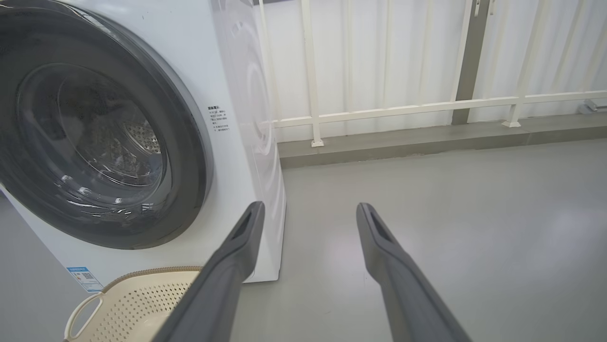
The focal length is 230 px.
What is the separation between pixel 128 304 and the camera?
538 mm

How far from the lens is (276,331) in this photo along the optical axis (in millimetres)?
506

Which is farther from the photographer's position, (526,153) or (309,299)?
(526,153)

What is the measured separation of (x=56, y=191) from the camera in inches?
18.03

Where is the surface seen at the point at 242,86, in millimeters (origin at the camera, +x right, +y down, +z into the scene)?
(-119, -165, 454)

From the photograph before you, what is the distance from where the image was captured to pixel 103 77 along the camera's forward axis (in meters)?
0.368

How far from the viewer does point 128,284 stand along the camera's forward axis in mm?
534

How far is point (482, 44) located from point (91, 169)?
155.7 cm

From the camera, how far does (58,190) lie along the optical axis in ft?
1.508

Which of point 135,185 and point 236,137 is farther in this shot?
point 135,185

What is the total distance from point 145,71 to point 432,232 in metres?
0.813

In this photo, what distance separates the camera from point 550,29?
1012mm

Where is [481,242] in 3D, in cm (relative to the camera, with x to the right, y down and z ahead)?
(51.4, 20.5, 65.5)

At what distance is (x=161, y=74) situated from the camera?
1.125 feet

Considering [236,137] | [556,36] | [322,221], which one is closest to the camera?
[236,137]

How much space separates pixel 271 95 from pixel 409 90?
2.315ft

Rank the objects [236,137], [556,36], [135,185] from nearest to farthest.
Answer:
[236,137] < [135,185] < [556,36]

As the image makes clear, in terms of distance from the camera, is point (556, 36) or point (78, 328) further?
point (556, 36)

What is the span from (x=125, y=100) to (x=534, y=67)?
1669 millimetres

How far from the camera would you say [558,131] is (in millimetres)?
1091

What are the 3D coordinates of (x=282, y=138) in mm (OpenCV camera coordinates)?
(-110, -172, 1242)

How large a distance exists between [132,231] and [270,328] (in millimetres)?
365

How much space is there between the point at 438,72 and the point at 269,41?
83.7cm
